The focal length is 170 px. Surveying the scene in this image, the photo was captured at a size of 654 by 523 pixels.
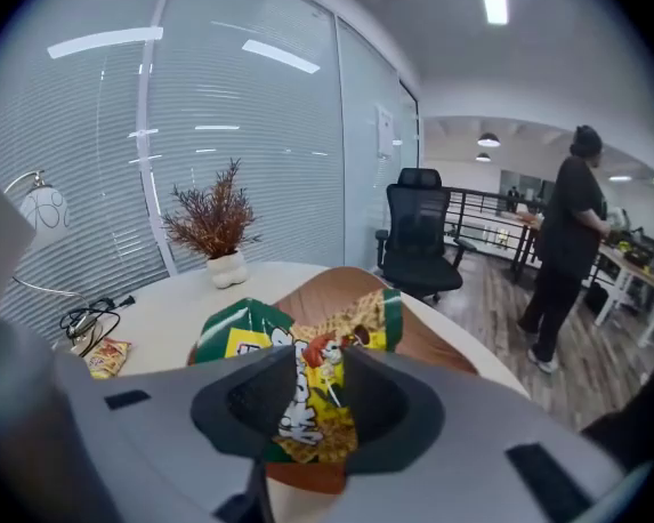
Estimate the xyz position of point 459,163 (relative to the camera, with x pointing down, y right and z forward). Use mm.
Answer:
(-1629, 2252, 2269)

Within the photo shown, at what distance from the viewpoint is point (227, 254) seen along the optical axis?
1.221 ft

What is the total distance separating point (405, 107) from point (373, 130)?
3.703 ft

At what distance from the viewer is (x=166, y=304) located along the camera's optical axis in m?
0.321

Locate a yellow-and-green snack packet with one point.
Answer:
(319, 404)

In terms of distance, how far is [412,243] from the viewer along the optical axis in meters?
1.298

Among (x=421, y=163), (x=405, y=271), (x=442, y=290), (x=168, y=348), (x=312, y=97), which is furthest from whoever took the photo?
(x=421, y=163)

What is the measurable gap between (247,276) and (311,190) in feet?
2.262

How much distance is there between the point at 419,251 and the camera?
1.290 metres

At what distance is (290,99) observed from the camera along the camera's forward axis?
662 millimetres

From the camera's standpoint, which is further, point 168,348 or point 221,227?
point 221,227

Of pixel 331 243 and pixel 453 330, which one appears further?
pixel 331 243

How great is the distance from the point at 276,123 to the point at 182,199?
2.041 ft

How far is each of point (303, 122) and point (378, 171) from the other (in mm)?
926

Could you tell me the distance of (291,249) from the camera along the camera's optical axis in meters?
0.948

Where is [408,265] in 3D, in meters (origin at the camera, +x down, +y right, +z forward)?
(0.030, 0.590, 1.193)

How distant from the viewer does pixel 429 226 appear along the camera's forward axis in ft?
4.020

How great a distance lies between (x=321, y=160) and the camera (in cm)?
92.8
